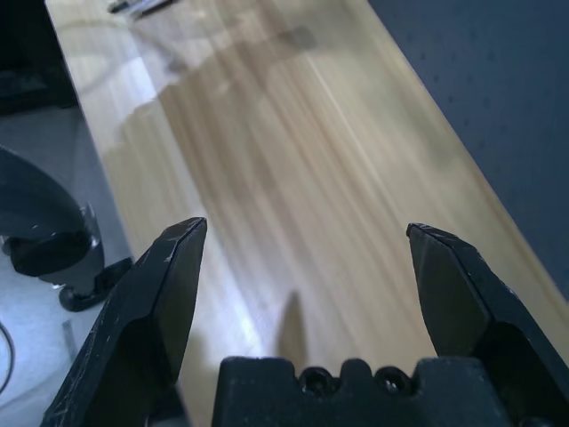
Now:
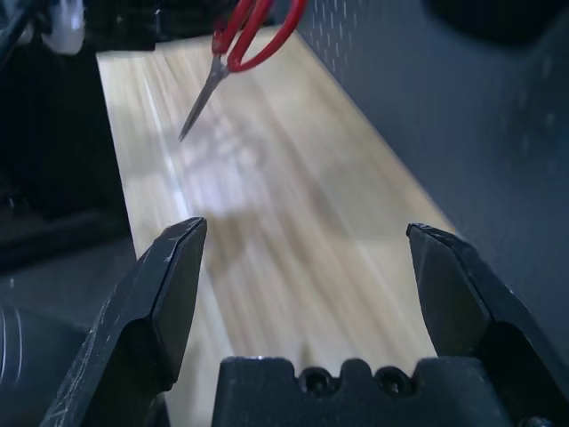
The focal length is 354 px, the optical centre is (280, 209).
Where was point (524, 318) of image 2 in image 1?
on the gripper
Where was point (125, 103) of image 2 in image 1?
out of view
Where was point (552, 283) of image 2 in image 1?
[484, 93]
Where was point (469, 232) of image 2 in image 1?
[417, 56]
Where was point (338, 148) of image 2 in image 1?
out of view
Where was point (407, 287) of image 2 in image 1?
[353, 102]
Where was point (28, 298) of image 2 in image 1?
out of view
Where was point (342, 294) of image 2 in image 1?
[289, 101]
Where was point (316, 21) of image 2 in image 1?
out of view
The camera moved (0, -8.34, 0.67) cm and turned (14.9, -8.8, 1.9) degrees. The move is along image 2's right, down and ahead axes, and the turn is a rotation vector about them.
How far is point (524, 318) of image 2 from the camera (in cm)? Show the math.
Same point in image 1: it moves with the camera, so can't triangulate
Depth by eye ≈ 7.7 cm
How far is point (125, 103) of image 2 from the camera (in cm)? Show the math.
Same point in image 1: out of view, so can't triangulate
Depth by eye ≈ 41.8 cm
